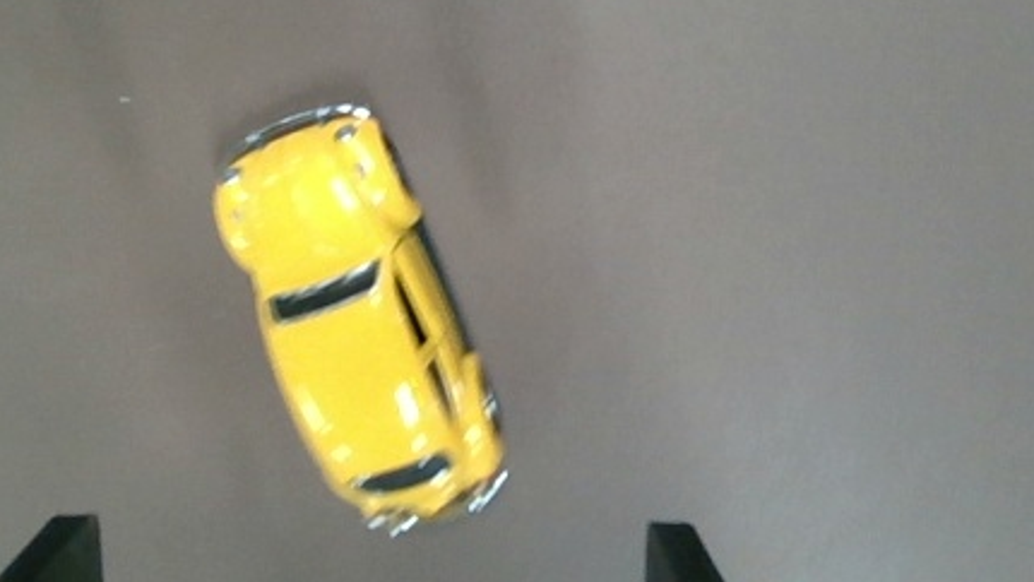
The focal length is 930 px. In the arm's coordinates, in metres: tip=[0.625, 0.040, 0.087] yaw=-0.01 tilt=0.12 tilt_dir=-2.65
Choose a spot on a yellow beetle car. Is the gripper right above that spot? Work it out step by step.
Yellow beetle car: at (359, 342)
Going straight down, the gripper lands at: (421, 411)
Gap right in the image ≈ -0.014 m
Gap up in the image ≈ 0.018 m
Image right, in the arm's axes = (cos(yaw), sin(yaw)) = (cos(-0.01), sin(-0.01)) = (1.000, -0.010)
Image up, in the arm's axes = (-sin(yaw), cos(yaw)) = (0.010, 1.000)
Move = gap right · image right + gap up · image up = -0.014 · (1.000, -0.010) + 0.018 · (0.010, 1.000) = (-0.014, 0.018) m
New position = tip + move = (0.625, 0.040) + (-0.014, 0.018) = (0.611, 0.058) m
Distance to move = √((-0.014)² + 0.018²) = 0.023 m
Lined up (within 0.02 m)? 0.023 ≥ 0.02, so no
